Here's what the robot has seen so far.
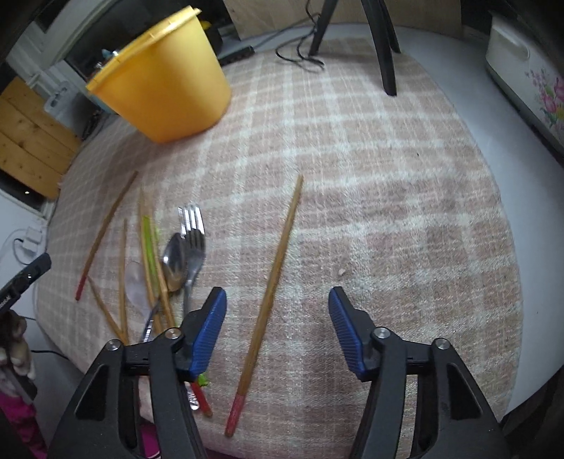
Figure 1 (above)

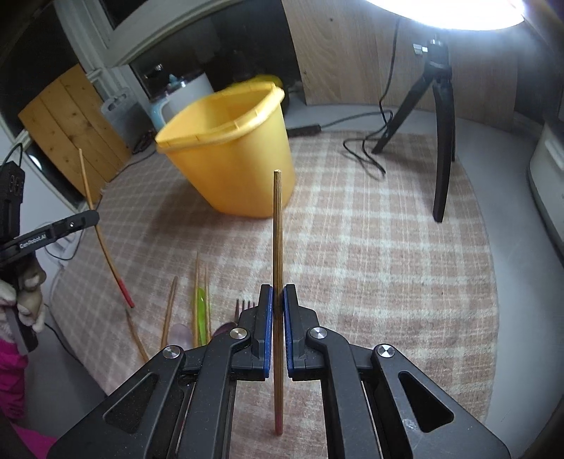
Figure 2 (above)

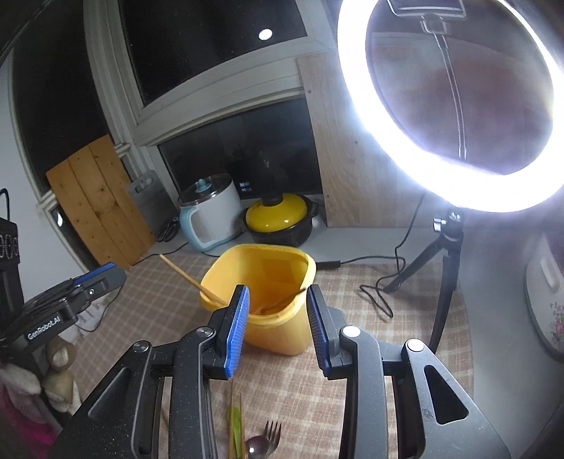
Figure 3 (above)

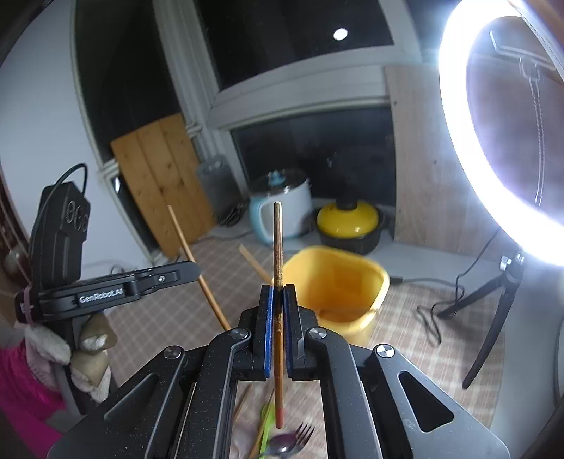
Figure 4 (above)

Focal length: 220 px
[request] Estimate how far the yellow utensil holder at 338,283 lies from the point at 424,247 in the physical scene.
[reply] ~28.0 centimeters
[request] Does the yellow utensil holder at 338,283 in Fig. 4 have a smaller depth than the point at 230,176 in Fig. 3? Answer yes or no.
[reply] yes
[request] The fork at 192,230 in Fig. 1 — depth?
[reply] ~18.5 centimeters
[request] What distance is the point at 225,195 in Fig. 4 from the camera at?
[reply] ~82.3 centimeters
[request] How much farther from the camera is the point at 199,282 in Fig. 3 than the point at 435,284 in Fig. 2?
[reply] 31.2 centimeters
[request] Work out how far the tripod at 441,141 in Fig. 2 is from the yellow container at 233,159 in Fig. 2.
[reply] ~21.7 centimeters
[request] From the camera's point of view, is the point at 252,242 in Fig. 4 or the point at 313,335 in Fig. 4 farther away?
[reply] the point at 252,242 in Fig. 4
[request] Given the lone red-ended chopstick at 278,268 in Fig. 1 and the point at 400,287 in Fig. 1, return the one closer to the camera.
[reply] the point at 400,287 in Fig. 1
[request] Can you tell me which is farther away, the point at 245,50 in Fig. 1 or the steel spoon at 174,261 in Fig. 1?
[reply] the point at 245,50 in Fig. 1
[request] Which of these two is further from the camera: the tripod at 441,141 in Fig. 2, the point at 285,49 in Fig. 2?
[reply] the point at 285,49 in Fig. 2
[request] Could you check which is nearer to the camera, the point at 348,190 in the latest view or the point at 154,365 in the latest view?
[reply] the point at 154,365 in the latest view
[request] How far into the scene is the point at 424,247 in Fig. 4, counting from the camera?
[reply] ~43.5 centimeters
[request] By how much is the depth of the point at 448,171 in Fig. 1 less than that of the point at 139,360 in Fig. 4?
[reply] 21.8 centimeters
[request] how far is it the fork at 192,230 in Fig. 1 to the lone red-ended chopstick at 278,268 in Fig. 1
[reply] ~8.7 centimeters
